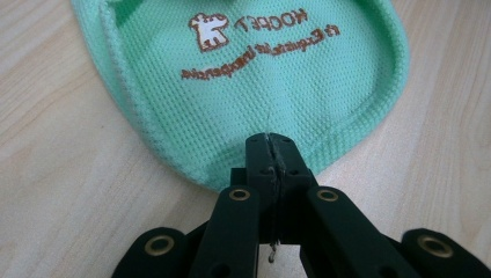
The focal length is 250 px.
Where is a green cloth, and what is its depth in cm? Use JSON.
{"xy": [224, 71], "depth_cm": 12.4}
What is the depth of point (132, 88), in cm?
9.4
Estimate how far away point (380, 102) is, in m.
0.130
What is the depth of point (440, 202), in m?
0.122
